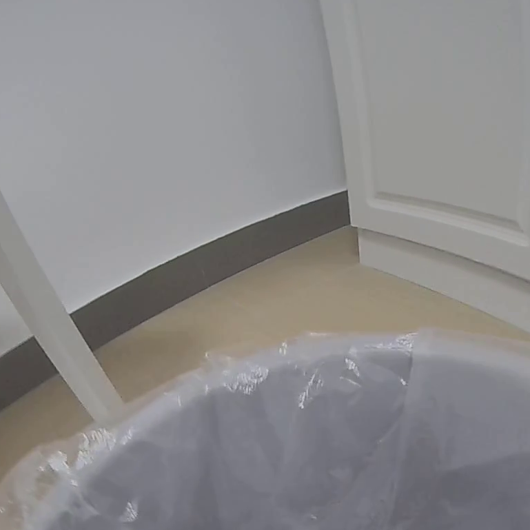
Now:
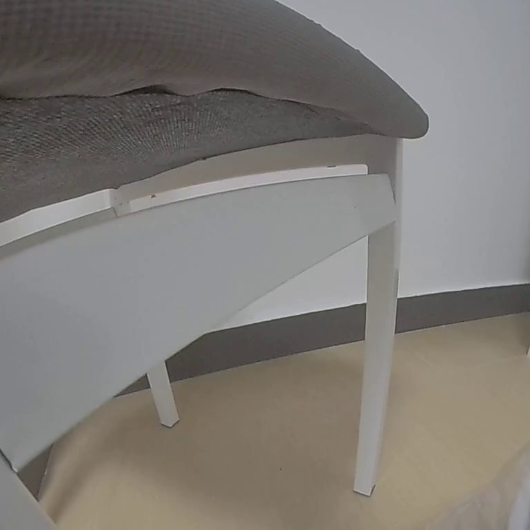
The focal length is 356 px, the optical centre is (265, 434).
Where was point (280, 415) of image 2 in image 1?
[80, 422]
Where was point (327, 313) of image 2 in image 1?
[115, 293]
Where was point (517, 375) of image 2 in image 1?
[350, 287]
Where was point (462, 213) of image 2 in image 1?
[240, 135]
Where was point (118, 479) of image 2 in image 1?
out of view
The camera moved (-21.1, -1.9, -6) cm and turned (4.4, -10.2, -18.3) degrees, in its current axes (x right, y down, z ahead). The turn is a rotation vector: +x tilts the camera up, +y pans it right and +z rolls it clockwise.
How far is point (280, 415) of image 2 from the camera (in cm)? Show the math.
In image 1: (80, 422)
Lens distortion: too large to triangulate
Estimated depth ~ 63.7 cm
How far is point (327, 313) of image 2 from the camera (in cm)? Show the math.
In image 1: (115, 293)
Lens distortion: too large to triangulate
Estimated depth ~ 75.6 cm
